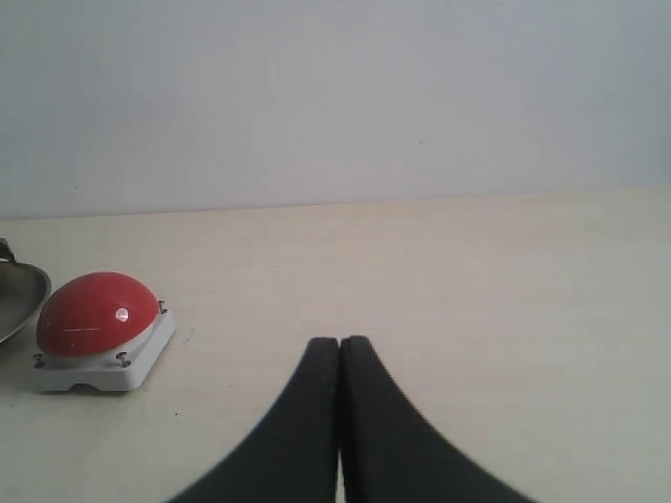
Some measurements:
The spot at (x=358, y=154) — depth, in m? 0.679 metres.
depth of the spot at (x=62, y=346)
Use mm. 390 millimetres.
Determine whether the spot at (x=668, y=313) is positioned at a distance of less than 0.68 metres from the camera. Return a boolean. True
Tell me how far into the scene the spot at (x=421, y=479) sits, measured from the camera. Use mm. 65 millimetres.
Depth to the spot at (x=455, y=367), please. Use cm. 40.9 centimetres.
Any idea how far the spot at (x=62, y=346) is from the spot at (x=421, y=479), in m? 0.393 metres.
